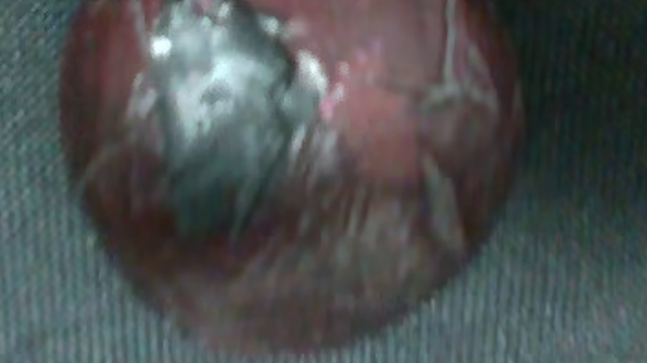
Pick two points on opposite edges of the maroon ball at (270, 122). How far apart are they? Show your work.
True span ≈ 5.3 cm
Endpoints: (92, 215), (489, 9)
Span in the image = sqrt((489 - 92)^2 + (215 - 9)^2) = 447 px
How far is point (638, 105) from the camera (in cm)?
17.6
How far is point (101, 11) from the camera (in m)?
0.13
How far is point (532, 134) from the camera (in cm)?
17.7
